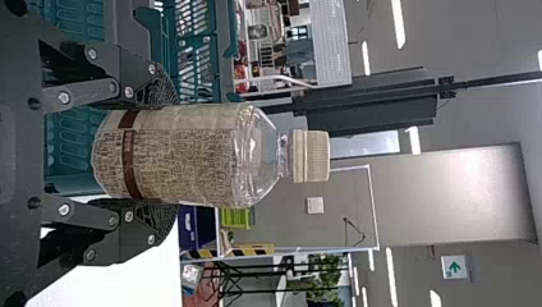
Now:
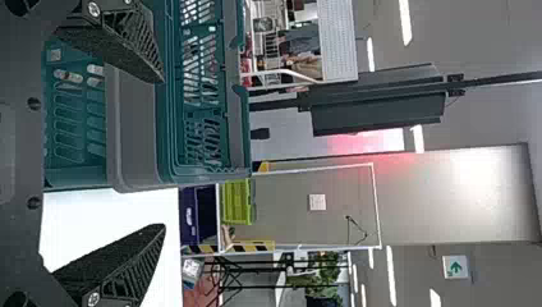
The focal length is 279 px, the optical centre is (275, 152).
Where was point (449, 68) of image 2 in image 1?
[440, 71]
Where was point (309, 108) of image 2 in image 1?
[305, 112]
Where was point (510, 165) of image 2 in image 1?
[505, 165]
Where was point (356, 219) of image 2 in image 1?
[353, 221]
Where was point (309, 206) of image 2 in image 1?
[307, 209]
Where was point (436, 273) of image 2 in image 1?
[435, 273]
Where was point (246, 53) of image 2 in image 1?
[241, 59]
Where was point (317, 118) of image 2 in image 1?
[313, 122]
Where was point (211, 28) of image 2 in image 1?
[206, 39]
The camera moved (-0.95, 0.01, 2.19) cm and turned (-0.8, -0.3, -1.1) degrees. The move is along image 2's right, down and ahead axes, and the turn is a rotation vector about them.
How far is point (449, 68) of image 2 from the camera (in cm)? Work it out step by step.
Match in image 1: (440, 71)
Lens distortion: small
Corrected for the turn = (440, 71) rotated by (0.8, 0.3, 1.1) degrees = (444, 70)
Disparity in x = 444 − 449 = -5 px, too small to triangulate
Depth ≈ 303.6 cm
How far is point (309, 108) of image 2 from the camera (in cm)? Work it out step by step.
Match in image 1: (305, 112)
Lens distortion: small
Corrected for the turn = (305, 112) rotated by (0.8, 0.3, 1.1) degrees = (307, 109)
Disparity in x = 307 − 309 = -2 px, too small to triangulate
Depth ≈ 153.1 cm
